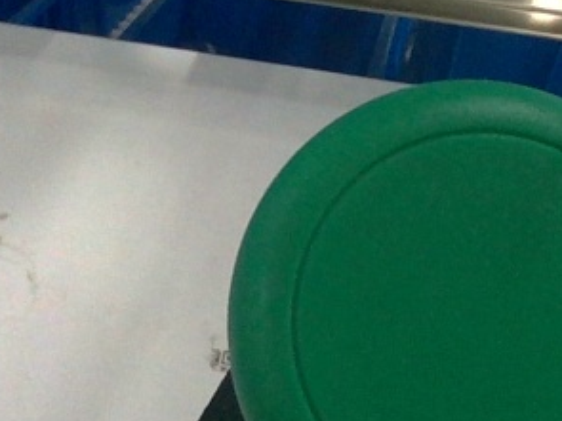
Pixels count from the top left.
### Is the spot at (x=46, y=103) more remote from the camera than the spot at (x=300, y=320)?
Yes.

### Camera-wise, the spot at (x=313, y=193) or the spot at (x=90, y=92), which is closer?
The spot at (x=313, y=193).

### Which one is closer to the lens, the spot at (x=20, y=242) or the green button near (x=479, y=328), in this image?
The green button near (x=479, y=328).

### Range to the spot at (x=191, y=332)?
382 mm.

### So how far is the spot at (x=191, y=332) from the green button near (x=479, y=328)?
331 mm.

